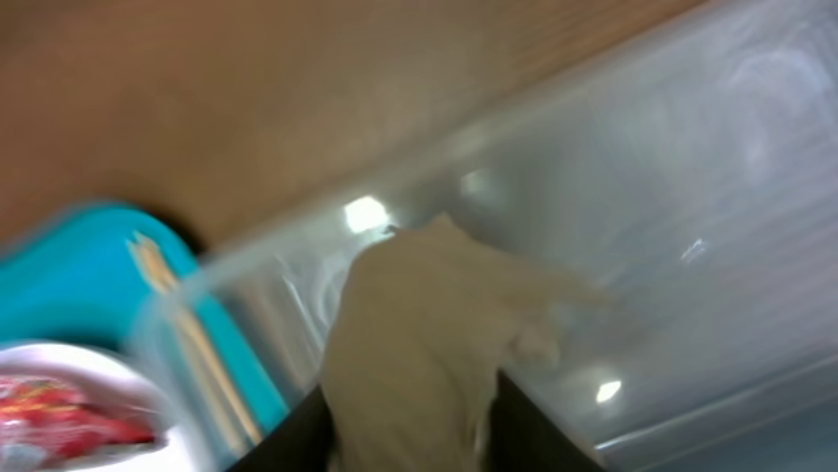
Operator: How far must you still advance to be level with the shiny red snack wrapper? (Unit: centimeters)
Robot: About 9.7 cm
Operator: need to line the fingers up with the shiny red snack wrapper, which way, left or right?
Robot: Left
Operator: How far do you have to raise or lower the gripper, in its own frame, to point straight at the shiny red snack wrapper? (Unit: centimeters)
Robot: Down by 12.6 cm
